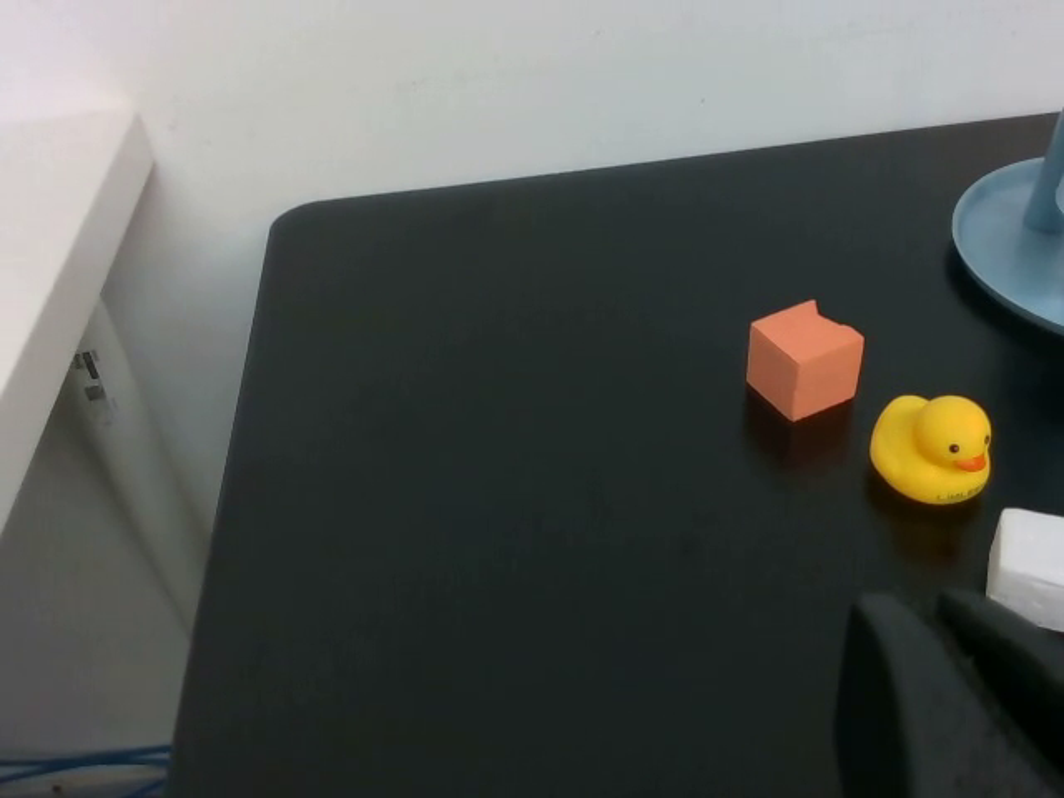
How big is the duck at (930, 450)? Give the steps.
True size ≈ 4.4 cm
Endpoints: (930, 399), (930, 502)
Size in pixels = 502 − 399 = 103 px
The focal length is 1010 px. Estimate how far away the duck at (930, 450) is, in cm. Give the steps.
Depth = focal length × true size ÷ size in pixels = 1010 × 4.4 ÷ 103 = 43.1 cm
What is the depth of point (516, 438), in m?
0.48
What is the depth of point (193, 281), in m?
0.73
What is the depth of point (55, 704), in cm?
94.7
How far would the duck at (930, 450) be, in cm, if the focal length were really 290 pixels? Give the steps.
Depth = focal length × true size ÷ size in pixels = 290 × 4.4 ÷ 103 = 12.4 cm
